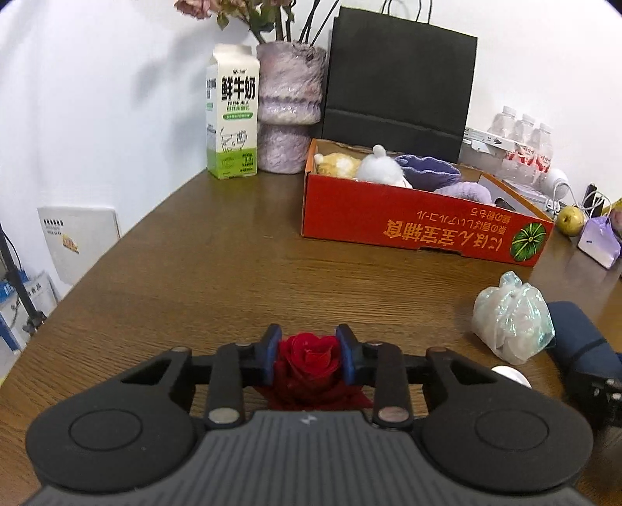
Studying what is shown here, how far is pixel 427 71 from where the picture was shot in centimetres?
39.3

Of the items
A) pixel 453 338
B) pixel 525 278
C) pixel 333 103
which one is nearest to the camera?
pixel 453 338

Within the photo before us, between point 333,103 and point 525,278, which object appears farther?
point 333,103

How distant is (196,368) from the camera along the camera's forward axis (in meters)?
0.093

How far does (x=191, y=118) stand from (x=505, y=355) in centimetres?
69.2

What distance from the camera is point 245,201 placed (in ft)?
1.279

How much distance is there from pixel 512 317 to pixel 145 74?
2.584 feet

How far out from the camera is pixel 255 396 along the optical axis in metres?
0.148

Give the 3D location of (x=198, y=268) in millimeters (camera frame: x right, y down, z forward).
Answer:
(-101, 8, 251)

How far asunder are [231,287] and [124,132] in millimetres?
635

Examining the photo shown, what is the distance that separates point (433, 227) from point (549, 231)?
181 mm

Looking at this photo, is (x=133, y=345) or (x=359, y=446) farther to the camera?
(x=133, y=345)

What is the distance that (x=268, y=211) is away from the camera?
0.367m

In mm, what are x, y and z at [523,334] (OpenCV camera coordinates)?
(151, 53, 159)

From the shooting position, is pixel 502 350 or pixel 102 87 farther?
pixel 102 87

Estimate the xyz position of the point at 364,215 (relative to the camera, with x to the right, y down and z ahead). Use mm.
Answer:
(56, -45, 292)

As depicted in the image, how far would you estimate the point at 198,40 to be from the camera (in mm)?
466

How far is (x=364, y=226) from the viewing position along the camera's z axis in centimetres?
29.9

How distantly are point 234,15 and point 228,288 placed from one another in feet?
1.403

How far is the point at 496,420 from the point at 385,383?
1.35 inches

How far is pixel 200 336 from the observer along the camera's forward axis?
0.607 ft

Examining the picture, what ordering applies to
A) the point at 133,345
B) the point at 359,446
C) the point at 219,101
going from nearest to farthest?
the point at 359,446, the point at 133,345, the point at 219,101

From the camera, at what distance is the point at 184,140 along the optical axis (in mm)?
593
